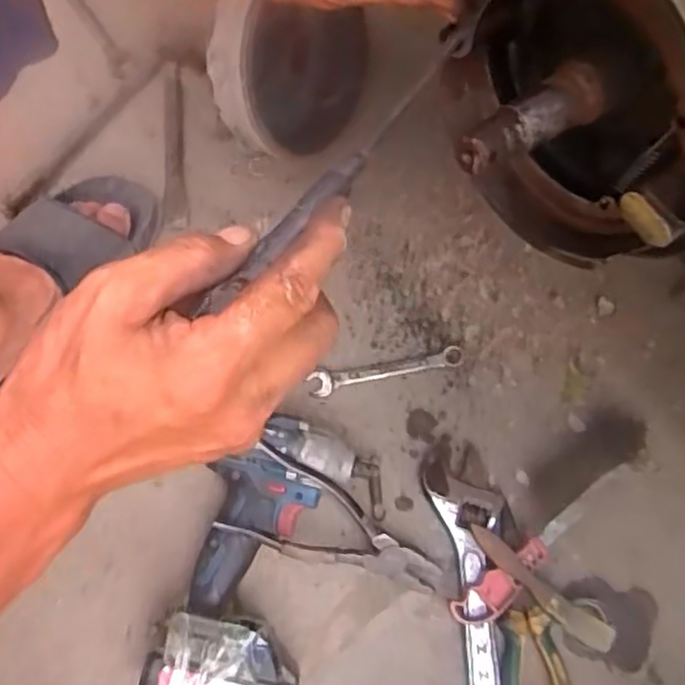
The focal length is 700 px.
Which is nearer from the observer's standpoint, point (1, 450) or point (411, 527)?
point (1, 450)

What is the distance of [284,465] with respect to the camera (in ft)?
1.855

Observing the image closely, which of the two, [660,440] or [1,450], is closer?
[1,450]

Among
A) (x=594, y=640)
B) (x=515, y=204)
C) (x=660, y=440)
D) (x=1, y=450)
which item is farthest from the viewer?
(x=660, y=440)

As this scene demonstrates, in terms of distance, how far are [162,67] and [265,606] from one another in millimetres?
540

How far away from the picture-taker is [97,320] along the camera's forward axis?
0.252 metres

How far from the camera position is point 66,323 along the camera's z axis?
25.8 centimetres

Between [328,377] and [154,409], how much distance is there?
0.399 meters

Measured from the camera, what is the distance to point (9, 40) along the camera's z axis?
1.404 ft

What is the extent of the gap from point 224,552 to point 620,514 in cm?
34.7

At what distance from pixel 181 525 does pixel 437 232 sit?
0.363 m

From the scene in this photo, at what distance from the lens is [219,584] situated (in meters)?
0.550

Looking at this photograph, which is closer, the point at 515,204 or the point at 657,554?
the point at 515,204

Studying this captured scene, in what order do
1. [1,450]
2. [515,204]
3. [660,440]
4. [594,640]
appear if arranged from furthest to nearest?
[660,440] > [594,640] > [515,204] > [1,450]

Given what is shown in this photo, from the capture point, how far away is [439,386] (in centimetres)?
64.3

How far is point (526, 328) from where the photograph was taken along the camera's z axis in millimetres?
656

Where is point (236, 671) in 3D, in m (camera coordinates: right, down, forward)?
(-0.078, 0.241, 0.515)

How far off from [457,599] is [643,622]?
0.167 metres

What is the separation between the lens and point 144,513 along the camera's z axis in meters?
0.617

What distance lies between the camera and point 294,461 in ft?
1.852

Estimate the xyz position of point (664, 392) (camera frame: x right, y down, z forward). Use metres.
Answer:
(0.304, 0.047, 0.657)

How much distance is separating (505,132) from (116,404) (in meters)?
0.186

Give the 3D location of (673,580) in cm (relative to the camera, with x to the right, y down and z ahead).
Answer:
(29.0, 20.8, 61.2)
